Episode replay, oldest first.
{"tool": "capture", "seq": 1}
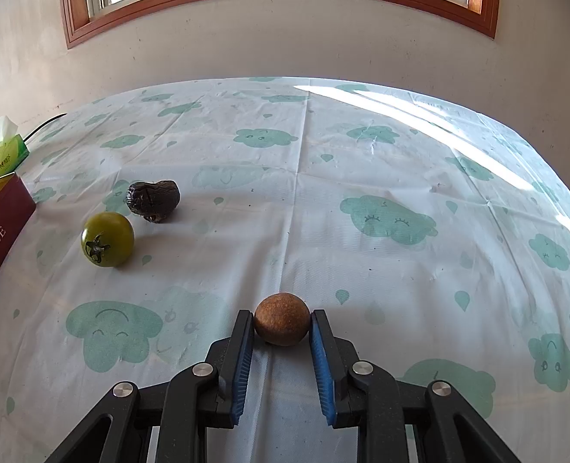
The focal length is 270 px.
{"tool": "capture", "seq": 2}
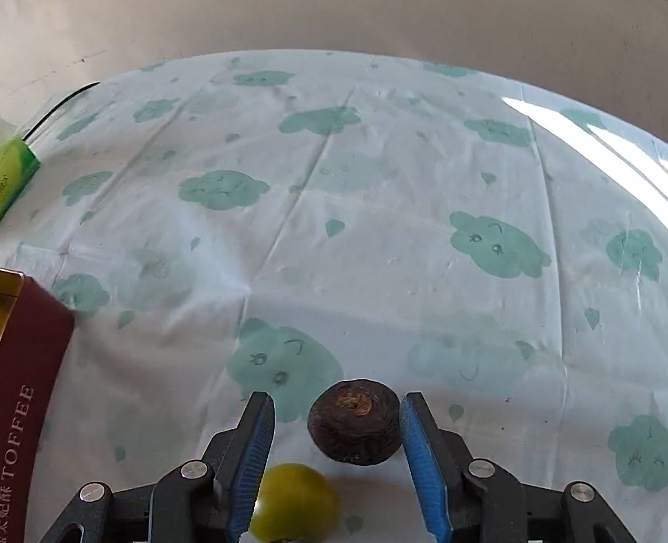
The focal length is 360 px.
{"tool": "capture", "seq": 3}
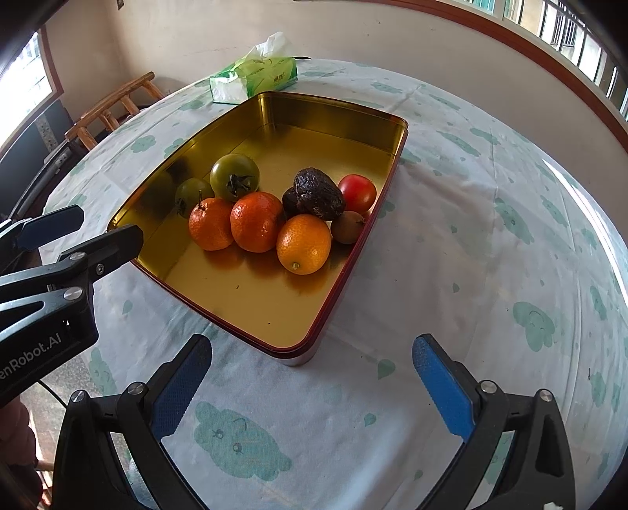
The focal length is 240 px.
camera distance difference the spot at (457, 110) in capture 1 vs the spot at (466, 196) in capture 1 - 180 mm
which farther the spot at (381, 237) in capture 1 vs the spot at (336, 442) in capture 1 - the spot at (381, 237) in capture 1
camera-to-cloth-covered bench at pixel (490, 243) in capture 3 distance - 183 mm
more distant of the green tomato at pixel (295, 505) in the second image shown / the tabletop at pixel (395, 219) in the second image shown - the tabletop
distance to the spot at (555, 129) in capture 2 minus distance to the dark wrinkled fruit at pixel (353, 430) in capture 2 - 153 mm
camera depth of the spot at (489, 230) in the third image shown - 190 mm
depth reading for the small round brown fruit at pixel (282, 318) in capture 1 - 102 mm
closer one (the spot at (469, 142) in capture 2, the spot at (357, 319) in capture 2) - the spot at (357, 319) in capture 2
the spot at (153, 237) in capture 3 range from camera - 184 mm
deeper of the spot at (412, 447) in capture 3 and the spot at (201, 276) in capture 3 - the spot at (201, 276) in capture 3
